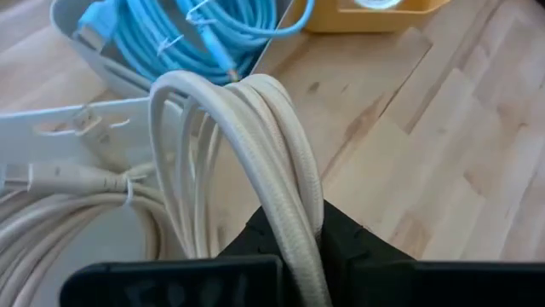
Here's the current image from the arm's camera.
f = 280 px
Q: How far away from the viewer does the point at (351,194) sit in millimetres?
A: 311
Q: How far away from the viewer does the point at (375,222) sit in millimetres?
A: 309
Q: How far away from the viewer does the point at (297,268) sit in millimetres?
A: 63
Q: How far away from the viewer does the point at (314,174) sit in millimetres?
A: 83
